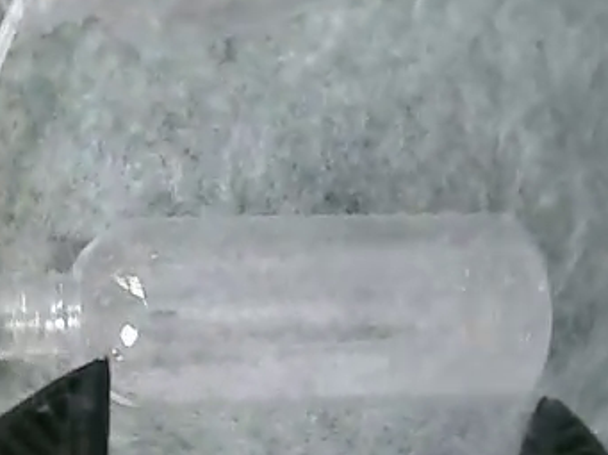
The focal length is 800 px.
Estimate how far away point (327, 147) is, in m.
0.186
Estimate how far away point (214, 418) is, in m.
0.201
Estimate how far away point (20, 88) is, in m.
0.178
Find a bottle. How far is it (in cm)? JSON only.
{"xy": [403, 306], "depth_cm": 19.7}
